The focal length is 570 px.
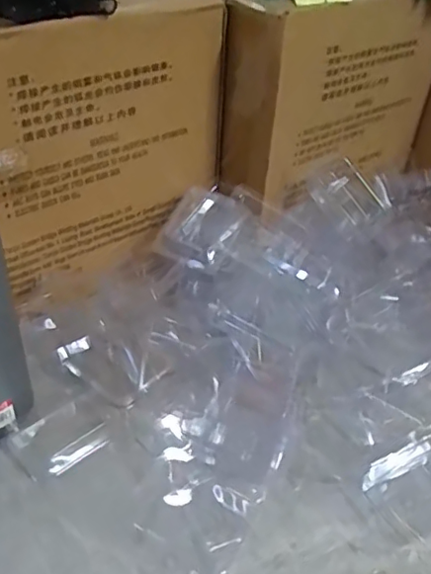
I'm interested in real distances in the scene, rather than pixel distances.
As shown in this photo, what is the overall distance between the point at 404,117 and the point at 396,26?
12.4 centimetres

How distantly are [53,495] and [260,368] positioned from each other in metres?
0.198

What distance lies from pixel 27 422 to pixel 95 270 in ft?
0.595

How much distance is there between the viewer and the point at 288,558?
1.274ft

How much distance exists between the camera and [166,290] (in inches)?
22.33

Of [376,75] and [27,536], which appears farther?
[376,75]

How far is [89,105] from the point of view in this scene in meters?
0.493

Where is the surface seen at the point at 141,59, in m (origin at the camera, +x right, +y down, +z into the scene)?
(-0.066, -0.201, 0.502)

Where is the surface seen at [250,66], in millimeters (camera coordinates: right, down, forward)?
(33, -208, 541)

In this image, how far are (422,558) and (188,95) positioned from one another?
0.440 metres

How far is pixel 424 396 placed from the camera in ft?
1.671

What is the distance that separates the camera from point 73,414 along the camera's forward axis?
0.479 metres

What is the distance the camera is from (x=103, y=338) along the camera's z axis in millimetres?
543

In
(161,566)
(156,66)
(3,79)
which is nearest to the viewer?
(161,566)

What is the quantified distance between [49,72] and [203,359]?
268 millimetres

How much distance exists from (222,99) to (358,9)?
0.154 meters

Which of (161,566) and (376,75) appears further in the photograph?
(376,75)

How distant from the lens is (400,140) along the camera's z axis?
0.729m

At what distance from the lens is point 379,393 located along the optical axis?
51.0cm

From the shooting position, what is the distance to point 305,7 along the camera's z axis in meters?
0.524

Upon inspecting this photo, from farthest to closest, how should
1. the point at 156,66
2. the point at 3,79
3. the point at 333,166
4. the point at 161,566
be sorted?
the point at 333,166
the point at 156,66
the point at 3,79
the point at 161,566

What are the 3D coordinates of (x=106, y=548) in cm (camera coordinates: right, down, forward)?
(-7.6, 18.2, 38.7)

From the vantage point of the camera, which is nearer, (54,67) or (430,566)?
(430,566)
